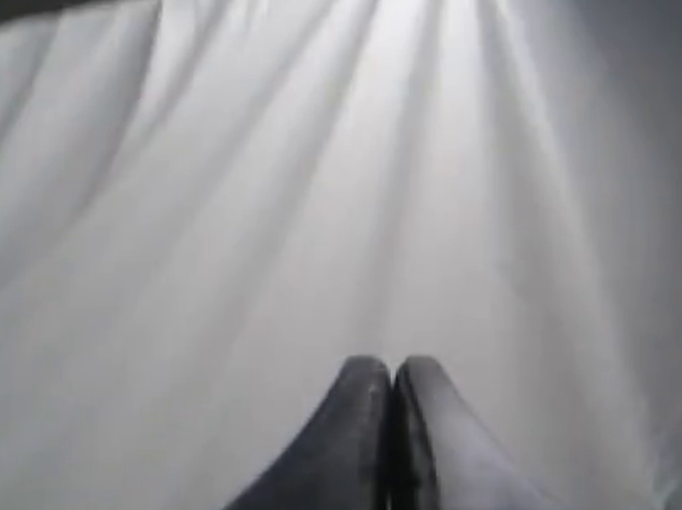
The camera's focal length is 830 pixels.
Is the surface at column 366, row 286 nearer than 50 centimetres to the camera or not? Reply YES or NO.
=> NO.
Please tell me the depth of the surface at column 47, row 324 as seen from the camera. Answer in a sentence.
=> The camera depth at the surface at column 47, row 324 is 94.5 centimetres.
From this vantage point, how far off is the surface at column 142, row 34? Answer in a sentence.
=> The image puts the surface at column 142, row 34 at a depth of 121.4 centimetres.
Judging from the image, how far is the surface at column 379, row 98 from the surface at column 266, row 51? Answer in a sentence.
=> The surface at column 379, row 98 and the surface at column 266, row 51 sit about 20.7 centimetres from each other.
